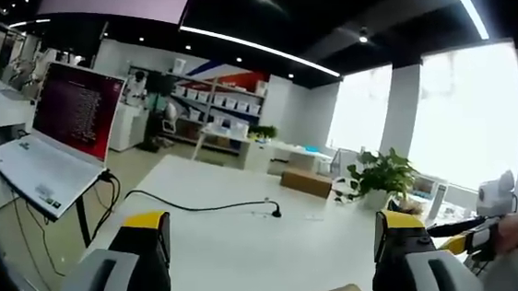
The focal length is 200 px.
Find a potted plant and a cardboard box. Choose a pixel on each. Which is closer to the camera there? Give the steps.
Potted plant: at (385, 177), depth ≈ 100.0 cm
Cardboard box: at (303, 181), depth ≈ 112.9 cm
Comparison: 100.0 < 112.9
Closer: potted plant
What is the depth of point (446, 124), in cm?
230.9
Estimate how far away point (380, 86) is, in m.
4.10
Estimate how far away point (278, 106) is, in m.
6.99
